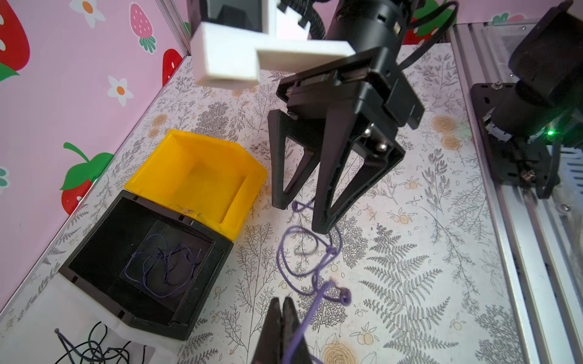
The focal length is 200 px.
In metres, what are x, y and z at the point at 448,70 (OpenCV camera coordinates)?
(0.324, -0.218, 0.401)

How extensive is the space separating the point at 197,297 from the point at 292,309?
0.219 meters

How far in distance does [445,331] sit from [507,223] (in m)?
0.157

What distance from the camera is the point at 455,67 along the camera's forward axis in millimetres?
402

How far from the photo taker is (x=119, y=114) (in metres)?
0.489

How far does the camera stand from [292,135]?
0.165m

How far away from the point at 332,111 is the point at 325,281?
0.704 ft

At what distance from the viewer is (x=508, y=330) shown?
0.712ft

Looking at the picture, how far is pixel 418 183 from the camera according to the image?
308mm

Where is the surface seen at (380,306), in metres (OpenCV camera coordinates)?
(0.117, 0.134, 0.246)

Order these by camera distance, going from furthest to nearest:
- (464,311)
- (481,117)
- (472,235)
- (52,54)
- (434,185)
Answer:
(52,54) > (481,117) > (434,185) > (472,235) > (464,311)

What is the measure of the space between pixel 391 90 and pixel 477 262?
0.856ft

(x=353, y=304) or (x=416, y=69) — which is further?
(x=416, y=69)

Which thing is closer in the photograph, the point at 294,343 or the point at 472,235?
the point at 294,343

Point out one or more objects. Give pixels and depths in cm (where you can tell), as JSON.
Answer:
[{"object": "yellow bin", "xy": [240, 201], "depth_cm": 30.2}, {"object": "purple cable", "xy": [330, 251]}, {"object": "table", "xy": [410, 283], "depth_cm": 25.2}]

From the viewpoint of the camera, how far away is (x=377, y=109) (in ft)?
0.393

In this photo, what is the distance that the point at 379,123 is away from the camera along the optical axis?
0.413 ft

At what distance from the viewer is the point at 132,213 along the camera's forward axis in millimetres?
316
